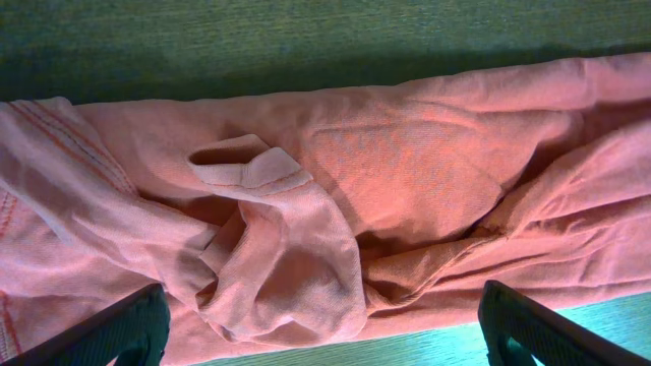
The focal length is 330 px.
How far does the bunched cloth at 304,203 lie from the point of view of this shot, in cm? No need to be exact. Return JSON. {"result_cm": 14}
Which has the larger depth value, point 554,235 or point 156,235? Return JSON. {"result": "point 554,235"}
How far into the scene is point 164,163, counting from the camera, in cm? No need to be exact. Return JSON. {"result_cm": 14}
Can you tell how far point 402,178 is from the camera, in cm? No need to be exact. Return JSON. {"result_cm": 14}
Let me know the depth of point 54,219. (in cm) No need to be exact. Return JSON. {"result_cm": 13}
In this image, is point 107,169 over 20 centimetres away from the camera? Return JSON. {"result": false}
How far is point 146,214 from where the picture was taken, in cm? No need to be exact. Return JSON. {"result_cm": 13}
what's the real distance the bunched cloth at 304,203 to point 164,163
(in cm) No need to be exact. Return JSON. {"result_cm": 6}
